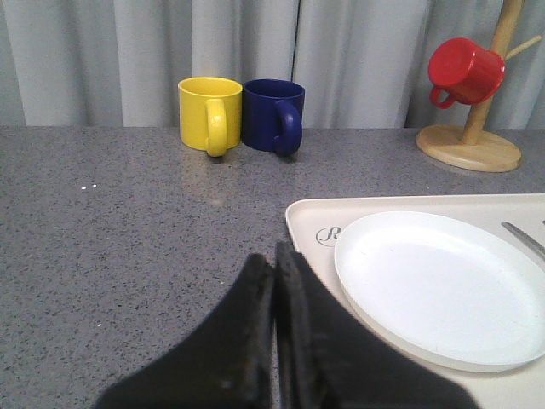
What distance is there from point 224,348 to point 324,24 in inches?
23.74

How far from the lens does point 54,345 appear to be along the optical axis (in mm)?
294

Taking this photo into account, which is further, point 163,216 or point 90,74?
point 90,74

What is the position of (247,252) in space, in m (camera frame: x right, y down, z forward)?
(-0.025, 0.064, 0.398)

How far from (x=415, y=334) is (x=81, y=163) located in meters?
0.431

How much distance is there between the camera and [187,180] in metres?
0.511

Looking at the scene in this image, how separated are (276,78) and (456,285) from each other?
394mm

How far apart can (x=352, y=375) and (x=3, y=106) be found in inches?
27.83

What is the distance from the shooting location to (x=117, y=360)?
288 mm

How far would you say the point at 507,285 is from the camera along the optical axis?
37.6 centimetres

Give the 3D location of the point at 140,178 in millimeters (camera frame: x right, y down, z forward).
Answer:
(-160, -8, 507)

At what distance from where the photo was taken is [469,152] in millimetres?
616

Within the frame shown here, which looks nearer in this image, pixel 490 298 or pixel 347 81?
pixel 490 298

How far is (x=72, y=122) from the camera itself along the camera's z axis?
63.7 cm

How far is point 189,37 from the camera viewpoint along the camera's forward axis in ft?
2.023

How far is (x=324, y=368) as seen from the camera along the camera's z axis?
0.064m

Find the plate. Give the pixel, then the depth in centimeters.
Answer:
[438, 286], 37.0 centimeters

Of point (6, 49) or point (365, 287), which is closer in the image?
point (365, 287)
